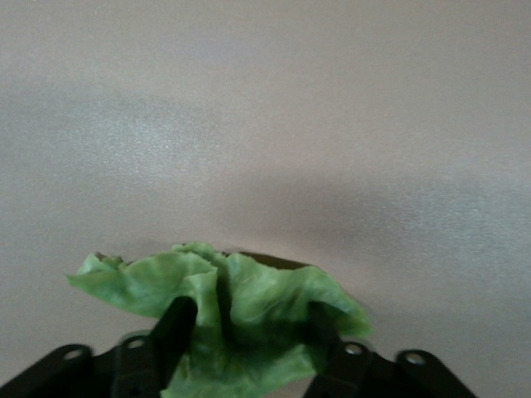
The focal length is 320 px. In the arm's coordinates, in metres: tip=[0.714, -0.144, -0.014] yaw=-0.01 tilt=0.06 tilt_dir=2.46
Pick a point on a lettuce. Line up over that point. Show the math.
Lettuce: at (241, 318)
Going straight down, the gripper lands at: (247, 324)
Gap right in the picture ≈ 0.001 m
Gap up in the picture ≈ 0.016 m
Picture right, in the arm's axes = (cos(yaw), sin(yaw)) = (cos(-0.01), sin(-0.01)) = (1.000, -0.010)
Picture up, in the arm's axes = (-sin(yaw), cos(yaw)) = (0.010, 1.000)
Move = gap right * picture right + gap up * picture up = 0.001 * (1.000, -0.010) + 0.016 * (0.010, 1.000) = (0.001, 0.016) m
New position = tip + move = (0.714, -0.144) + (0.001, 0.016) = (0.715, -0.128) m
Distance to move = sqrt(0.001^2 + 0.016^2) = 0.016 m
Already lined up (within 0.02 m)? 0.016 < 0.02, so yes
